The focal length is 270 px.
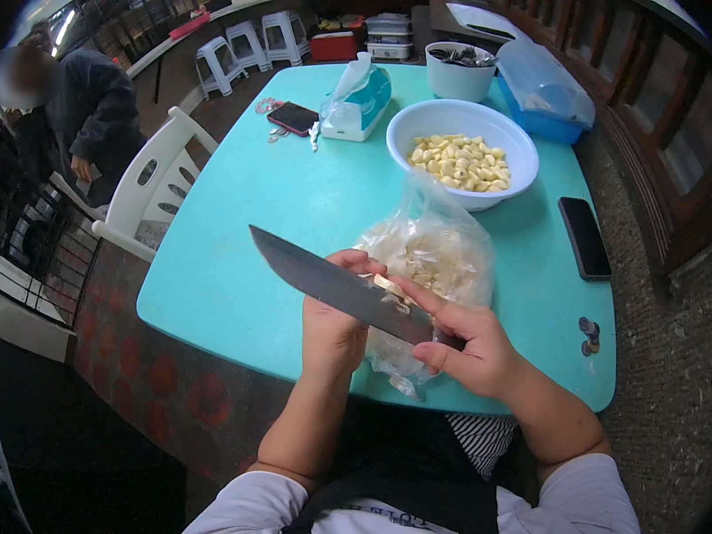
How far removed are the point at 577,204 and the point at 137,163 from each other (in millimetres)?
1019

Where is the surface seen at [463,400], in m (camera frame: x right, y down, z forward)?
(0.138, 0.171, 0.302)

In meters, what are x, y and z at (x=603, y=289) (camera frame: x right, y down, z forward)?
(0.422, 0.034, 0.322)

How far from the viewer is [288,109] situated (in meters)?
0.619

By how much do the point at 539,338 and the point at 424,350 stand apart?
0.814ft

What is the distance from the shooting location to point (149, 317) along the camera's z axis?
40.5cm

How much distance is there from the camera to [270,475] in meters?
0.228

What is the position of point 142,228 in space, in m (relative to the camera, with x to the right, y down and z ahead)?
(-0.867, -0.164, 0.853)

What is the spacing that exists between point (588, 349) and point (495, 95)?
648 millimetres

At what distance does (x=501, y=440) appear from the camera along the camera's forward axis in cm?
34.4

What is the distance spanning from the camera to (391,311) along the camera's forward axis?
20.3cm

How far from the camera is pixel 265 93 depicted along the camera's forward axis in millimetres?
679

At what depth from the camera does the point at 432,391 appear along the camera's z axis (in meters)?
0.315

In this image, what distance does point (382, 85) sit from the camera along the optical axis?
0.527 metres

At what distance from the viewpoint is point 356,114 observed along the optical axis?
1.565 ft
